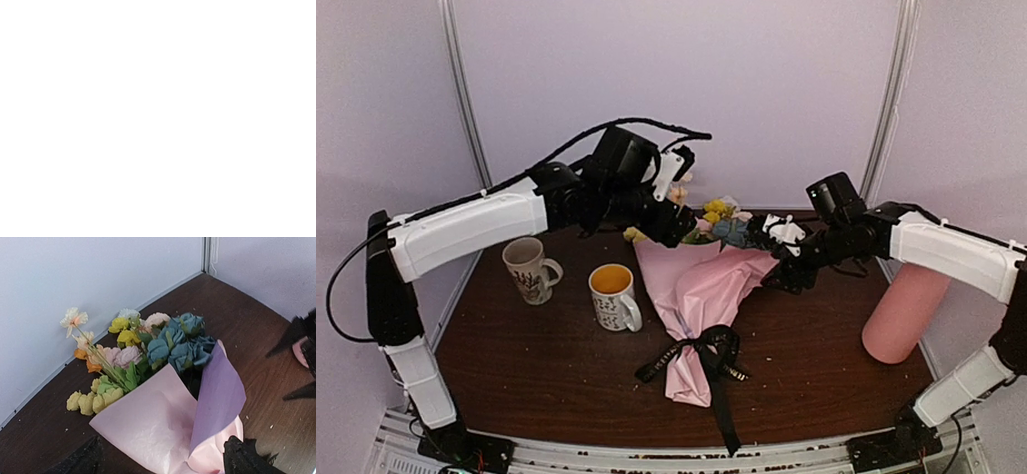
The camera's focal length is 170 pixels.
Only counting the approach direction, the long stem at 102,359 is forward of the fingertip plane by 25 cm.
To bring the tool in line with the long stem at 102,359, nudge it left.
